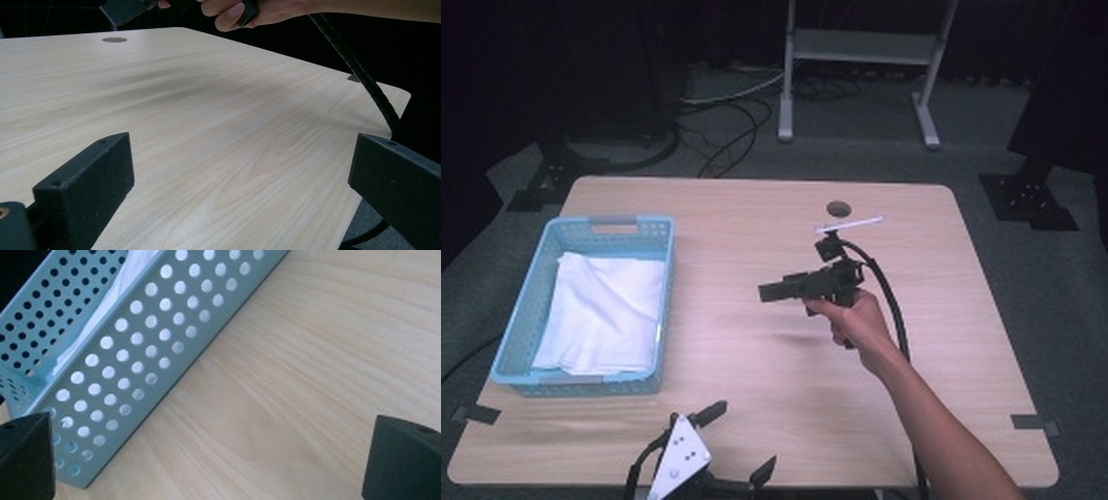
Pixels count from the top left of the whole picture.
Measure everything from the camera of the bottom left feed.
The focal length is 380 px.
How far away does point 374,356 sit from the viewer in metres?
0.22

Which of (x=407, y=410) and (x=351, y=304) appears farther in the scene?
(x=351, y=304)

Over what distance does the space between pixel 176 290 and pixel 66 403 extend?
4.19 inches

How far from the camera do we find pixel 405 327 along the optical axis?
22.0 cm

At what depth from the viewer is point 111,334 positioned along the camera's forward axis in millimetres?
242

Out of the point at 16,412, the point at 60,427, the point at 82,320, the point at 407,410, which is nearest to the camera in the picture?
the point at 407,410

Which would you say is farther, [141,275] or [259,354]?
[259,354]

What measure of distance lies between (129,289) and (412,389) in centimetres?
16.6

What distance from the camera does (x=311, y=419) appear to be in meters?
0.22

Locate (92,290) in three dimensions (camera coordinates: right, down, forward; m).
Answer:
(-0.146, -0.096, 0.424)

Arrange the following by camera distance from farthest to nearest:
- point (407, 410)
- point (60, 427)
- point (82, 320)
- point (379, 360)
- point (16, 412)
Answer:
point (82, 320), point (16, 412), point (60, 427), point (379, 360), point (407, 410)

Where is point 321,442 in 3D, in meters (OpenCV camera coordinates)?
(0.053, 0.036, 0.206)

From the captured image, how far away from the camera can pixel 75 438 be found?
257 millimetres

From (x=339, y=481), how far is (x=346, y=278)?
13.8 cm

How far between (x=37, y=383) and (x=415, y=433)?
414 mm

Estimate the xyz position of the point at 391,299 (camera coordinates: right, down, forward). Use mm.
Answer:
(97, -43, 235)

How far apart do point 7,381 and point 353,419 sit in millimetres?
342

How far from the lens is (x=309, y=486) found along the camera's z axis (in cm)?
19.6

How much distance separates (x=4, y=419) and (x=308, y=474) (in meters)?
0.39

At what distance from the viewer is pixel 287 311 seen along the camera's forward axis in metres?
0.28

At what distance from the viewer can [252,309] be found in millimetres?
296

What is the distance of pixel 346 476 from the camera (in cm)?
19.0
